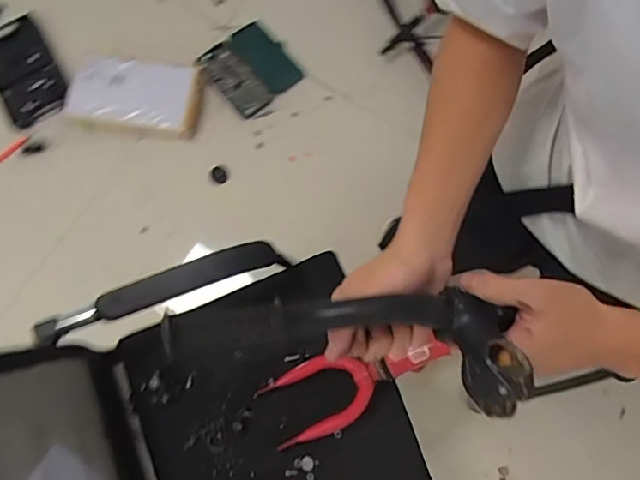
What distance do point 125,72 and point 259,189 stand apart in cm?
49.8

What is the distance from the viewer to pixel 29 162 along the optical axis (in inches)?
58.15

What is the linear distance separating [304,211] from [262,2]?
2.252 ft

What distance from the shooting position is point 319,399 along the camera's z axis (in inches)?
36.66

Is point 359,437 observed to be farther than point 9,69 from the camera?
No

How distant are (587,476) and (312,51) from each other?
136.8 cm

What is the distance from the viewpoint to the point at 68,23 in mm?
1533

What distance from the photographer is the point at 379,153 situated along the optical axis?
160.8 cm

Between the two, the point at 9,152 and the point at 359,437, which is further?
the point at 9,152

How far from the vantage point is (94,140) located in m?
1.471

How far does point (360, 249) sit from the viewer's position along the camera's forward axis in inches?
62.22

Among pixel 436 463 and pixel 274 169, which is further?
pixel 274 169

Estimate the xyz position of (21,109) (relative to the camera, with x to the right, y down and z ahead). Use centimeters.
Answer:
(-87.3, -38.2, 150.7)

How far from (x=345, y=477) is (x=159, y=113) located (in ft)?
3.514

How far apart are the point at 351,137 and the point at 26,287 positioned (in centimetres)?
100.5

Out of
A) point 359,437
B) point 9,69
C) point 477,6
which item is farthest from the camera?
point 9,69

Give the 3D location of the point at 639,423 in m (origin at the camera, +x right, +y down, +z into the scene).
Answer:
(0.782, 0.450, 1.339)

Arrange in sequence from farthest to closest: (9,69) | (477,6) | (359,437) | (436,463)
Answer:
(9,69), (436,463), (359,437), (477,6)

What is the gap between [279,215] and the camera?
1548 mm

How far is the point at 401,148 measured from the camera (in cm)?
162.3

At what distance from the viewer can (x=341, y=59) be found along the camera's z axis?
158.9cm

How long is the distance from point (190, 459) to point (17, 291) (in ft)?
2.636

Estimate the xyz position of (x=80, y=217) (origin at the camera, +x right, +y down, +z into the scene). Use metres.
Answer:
(-0.673, -0.064, 1.463)
